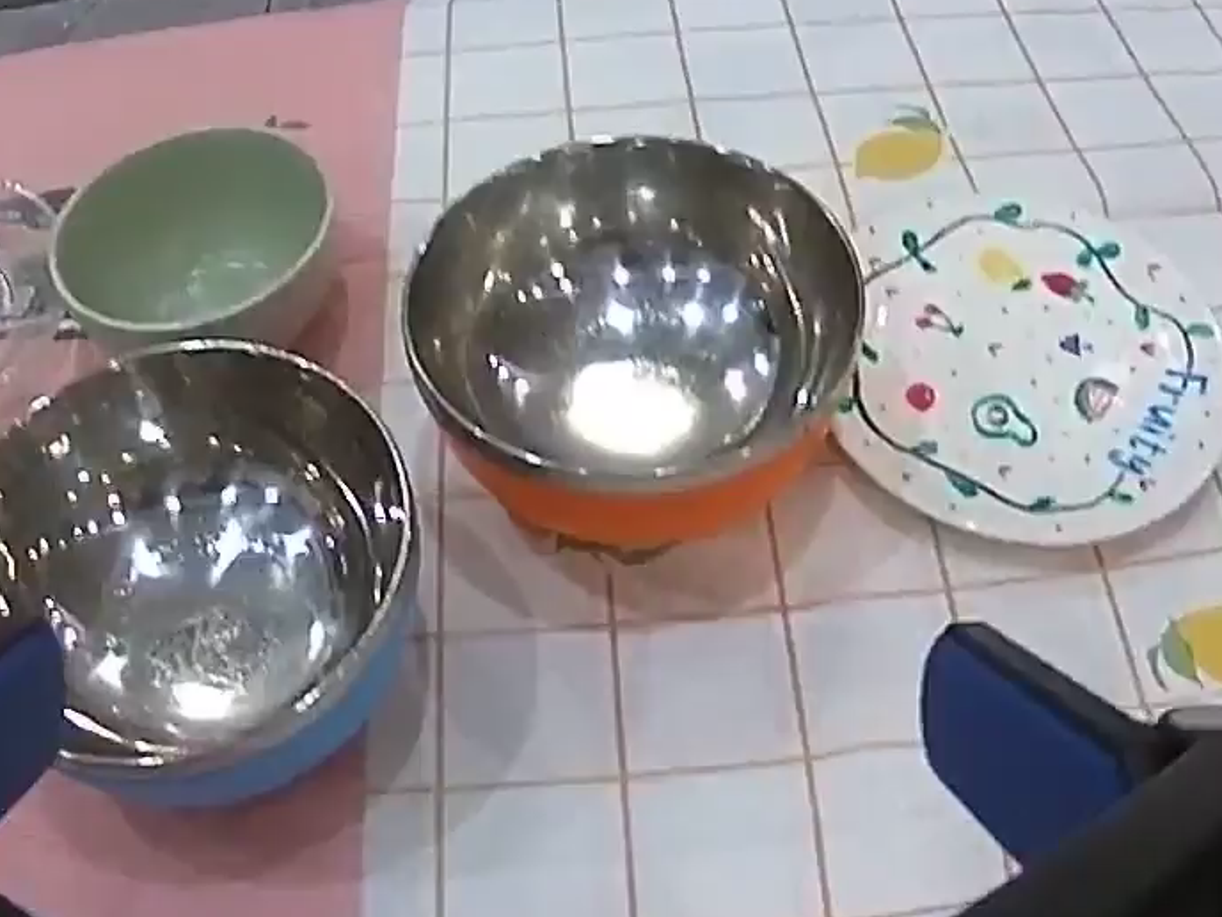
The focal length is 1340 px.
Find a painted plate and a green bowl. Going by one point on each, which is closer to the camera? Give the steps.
Painted plate: pixel (1036, 372), depth: about 41.6 cm
Green bowl: pixel (198, 235), depth: about 47.2 cm
Depths: 41.6 < 47.2
Closer: painted plate
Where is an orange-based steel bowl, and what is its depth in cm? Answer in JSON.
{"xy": [631, 324], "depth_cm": 40.2}
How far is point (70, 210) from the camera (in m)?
0.448
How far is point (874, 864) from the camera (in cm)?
31.9
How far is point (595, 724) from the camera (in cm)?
35.8
